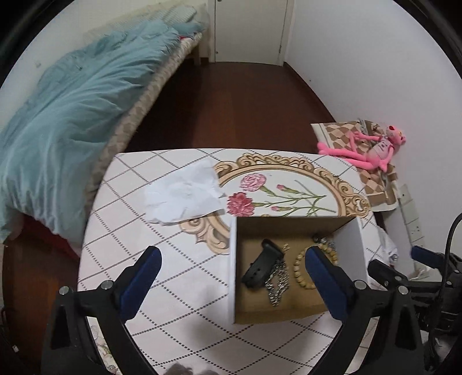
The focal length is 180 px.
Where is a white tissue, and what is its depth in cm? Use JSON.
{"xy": [188, 193], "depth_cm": 28.0}
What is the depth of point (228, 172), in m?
0.313
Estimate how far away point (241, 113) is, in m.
1.120
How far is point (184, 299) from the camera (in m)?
0.206
